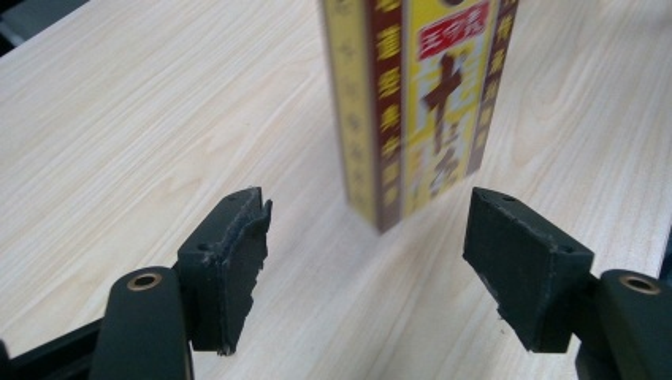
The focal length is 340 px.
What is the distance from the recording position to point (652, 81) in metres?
0.199

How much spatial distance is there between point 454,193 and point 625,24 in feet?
0.587

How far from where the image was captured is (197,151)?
240mm

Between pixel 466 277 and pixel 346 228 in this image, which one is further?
pixel 346 228

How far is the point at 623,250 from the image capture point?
0.152 meters

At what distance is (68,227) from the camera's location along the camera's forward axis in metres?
0.223

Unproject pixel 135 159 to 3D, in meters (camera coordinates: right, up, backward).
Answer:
(-0.145, 0.022, -0.248)

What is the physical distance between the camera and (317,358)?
15.2 cm

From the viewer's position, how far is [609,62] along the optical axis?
213mm

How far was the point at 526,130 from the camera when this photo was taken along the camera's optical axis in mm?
197

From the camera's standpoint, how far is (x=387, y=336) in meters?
0.152

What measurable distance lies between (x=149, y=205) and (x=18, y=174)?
0.133m

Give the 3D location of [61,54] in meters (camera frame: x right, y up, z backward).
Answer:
(-0.290, 0.143, -0.360)

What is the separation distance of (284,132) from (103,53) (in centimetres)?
24.9

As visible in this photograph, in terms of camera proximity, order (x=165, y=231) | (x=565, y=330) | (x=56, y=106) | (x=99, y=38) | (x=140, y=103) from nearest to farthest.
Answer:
(x=565, y=330) → (x=165, y=231) → (x=140, y=103) → (x=56, y=106) → (x=99, y=38)

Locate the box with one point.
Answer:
(420, 102)

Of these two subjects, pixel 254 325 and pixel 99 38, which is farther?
pixel 99 38
